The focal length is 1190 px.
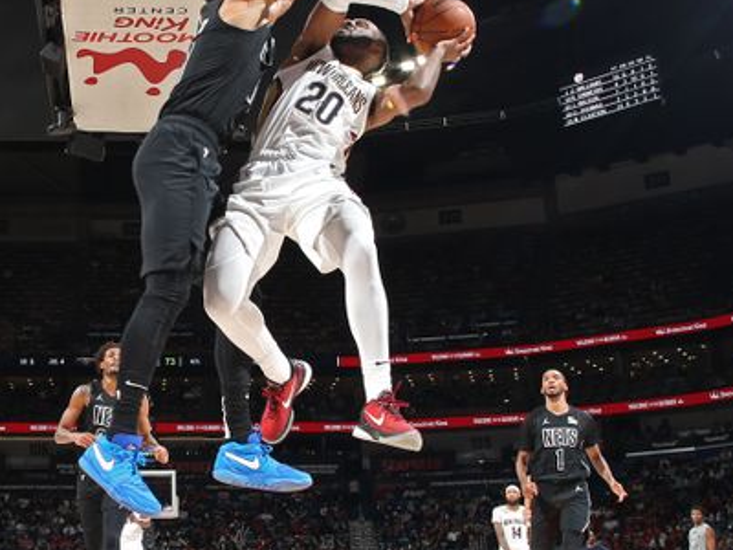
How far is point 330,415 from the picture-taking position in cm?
3219

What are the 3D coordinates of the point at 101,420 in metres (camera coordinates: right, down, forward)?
(-1.95, 1.07, 8.73)

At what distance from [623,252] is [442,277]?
4.95m

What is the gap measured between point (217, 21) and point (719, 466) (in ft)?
87.1

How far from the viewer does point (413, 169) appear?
3475 cm

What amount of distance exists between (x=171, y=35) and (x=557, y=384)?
3750 mm

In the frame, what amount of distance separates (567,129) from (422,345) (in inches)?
271

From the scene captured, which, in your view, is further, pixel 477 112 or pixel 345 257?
pixel 477 112

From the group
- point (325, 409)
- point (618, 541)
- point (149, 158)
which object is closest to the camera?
point (149, 158)

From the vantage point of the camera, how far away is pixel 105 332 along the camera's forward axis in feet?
104

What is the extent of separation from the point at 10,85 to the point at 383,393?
5376 mm

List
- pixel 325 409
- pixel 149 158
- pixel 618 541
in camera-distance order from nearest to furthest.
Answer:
1. pixel 149 158
2. pixel 618 541
3. pixel 325 409

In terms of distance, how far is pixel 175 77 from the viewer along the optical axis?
8538mm

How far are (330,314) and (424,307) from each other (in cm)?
259

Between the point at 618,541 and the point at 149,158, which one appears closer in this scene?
the point at 149,158

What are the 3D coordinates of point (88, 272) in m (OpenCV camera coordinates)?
(-7.87, -0.06, 33.42)

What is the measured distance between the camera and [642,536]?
27.2m

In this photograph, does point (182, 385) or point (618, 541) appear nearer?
point (618, 541)

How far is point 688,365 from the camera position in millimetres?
32252

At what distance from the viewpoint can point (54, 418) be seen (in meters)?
30.8

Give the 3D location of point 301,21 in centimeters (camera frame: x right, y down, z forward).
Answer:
(-47, -184, 854)

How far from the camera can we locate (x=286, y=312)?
110 feet

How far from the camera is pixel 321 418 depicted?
32.0m
